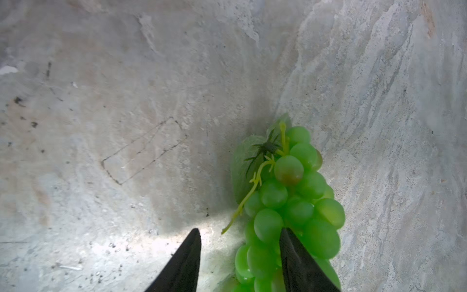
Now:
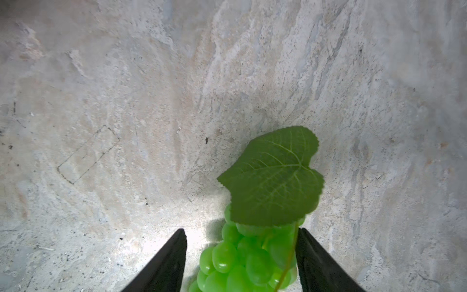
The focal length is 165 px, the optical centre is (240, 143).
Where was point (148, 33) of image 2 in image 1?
[236, 22]
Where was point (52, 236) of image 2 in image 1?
[81, 251]
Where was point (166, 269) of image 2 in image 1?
on the gripper
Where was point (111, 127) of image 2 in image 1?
[178, 121]
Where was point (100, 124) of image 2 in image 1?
[166, 114]
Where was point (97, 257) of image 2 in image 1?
[139, 278]
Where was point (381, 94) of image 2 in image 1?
[412, 131]
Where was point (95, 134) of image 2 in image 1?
[158, 126]
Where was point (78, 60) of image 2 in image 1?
[150, 29]
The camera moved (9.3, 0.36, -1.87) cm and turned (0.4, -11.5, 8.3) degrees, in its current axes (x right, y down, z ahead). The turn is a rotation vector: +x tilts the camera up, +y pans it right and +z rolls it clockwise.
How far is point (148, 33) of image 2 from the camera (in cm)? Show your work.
In image 1: (236, 22)
Lens distortion: small, but non-square pixels can throw off triangulation
Estimated depth ≈ 15.0 cm
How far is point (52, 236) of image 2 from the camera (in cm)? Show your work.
In image 1: (81, 251)
Lens distortion: small, but non-square pixels can throw off triangulation
Estimated depth ≈ 14.1 cm
